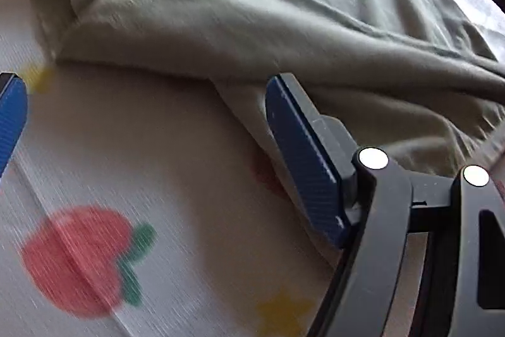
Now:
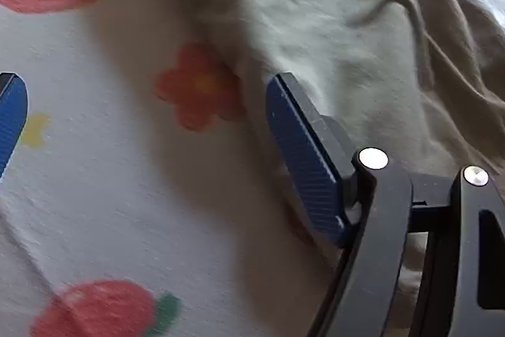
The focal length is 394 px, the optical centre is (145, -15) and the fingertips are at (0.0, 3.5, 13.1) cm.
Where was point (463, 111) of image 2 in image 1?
[435, 102]
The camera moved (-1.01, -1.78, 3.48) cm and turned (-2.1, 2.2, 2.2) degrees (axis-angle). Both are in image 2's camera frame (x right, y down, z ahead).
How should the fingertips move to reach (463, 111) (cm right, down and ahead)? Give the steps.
Match in image 1: (435, 102)
Lens distortion: too large to triangulate
Estimated depth ≈ 14.5 cm
Right of the camera ≈ 16.4 cm
Down from the camera ≈ 6.5 cm
Offset = (right, down, depth) - fingertips = (16.4, 6.5, 14.5) - (0.0, 3.5, 13.1) = (16.4, 3.0, 1.4) cm
Would the fingertips close on that exact spot? no
